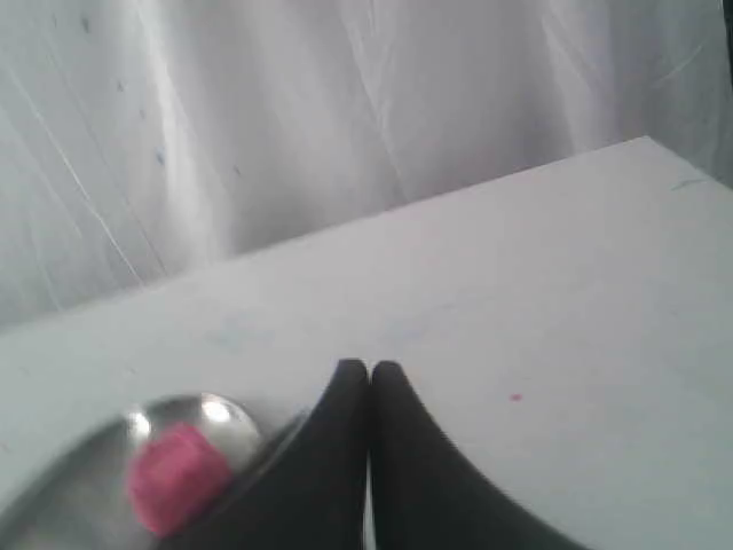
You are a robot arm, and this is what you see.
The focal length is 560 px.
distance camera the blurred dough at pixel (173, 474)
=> The blurred dough at pixel (173, 474) sits about 16.4 in away.
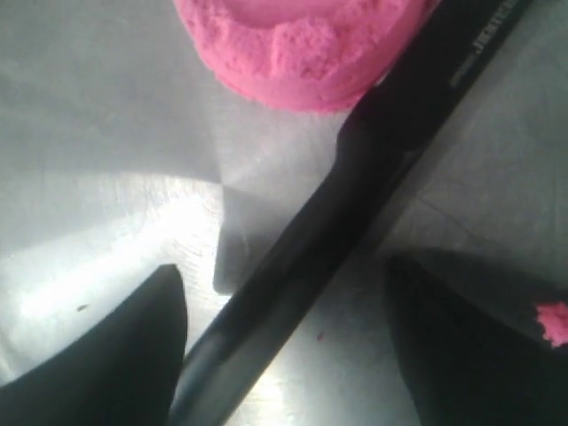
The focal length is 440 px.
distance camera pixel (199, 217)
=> Pixel (199, 217) sits about 5.8 in away.
